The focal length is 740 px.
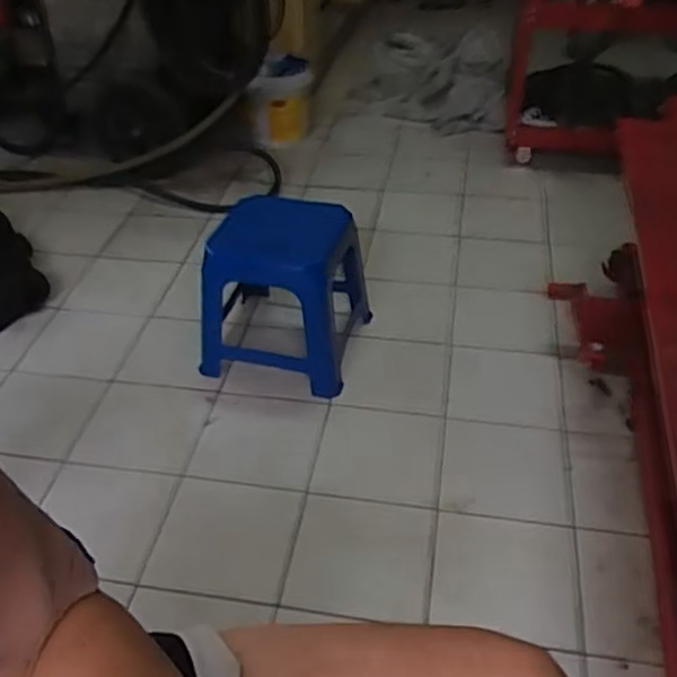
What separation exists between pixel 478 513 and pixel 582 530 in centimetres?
15.0

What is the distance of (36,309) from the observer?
1.508 m

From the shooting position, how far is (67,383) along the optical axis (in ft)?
4.529

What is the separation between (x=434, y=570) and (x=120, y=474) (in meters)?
0.520

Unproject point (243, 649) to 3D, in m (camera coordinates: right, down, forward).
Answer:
(-0.062, 0.201, 0.473)

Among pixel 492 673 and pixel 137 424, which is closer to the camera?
pixel 492 673

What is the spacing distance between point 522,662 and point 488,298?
118.2 cm

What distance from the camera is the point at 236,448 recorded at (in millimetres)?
1222

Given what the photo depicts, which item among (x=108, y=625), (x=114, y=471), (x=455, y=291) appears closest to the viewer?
(x=108, y=625)

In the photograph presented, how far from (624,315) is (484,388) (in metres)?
0.274

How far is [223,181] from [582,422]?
1218mm

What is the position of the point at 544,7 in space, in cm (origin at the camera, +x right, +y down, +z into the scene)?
(51.3, -82.4, 189.1)

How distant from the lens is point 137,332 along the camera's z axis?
1.497 metres

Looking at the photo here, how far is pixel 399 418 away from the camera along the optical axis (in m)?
1.280

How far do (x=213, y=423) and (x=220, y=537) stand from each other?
0.213 m

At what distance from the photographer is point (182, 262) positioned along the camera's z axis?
1696mm

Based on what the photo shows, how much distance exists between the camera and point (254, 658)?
0.466m

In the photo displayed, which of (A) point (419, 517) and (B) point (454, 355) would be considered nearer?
(A) point (419, 517)

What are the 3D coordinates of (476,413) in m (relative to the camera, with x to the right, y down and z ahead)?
(0.239, 0.130, 1.287)

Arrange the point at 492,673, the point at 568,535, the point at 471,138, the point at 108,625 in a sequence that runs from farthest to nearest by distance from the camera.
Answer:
the point at 471,138, the point at 568,535, the point at 492,673, the point at 108,625

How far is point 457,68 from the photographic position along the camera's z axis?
2597 mm

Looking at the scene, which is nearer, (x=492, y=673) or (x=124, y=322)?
(x=492, y=673)

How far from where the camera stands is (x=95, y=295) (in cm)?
158.6
